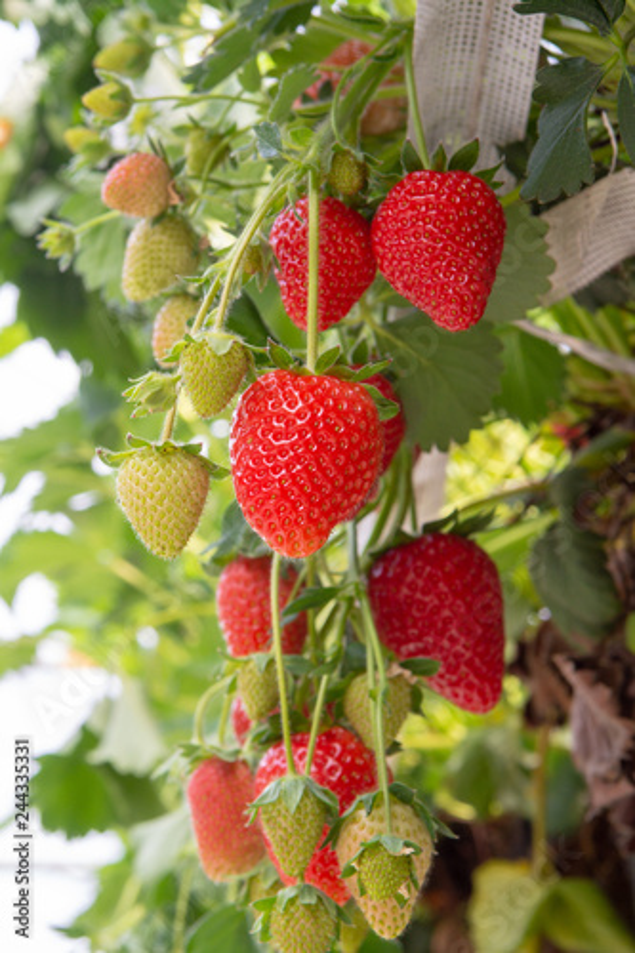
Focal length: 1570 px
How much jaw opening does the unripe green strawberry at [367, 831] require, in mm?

about 22 mm

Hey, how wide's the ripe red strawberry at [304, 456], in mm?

about 35 mm

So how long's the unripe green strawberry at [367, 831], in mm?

about 35 mm

